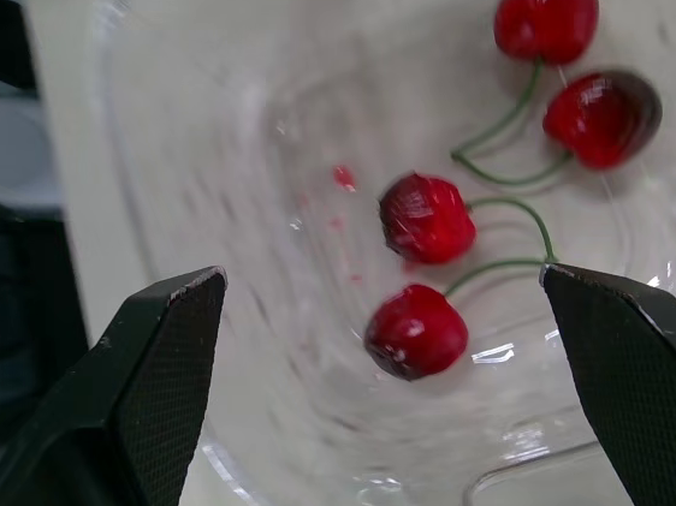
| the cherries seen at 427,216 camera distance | 0.15 m |
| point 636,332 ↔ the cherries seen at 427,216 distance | 0.09 m |
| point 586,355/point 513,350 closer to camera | point 586,355 |
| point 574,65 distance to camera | 0.16 m |
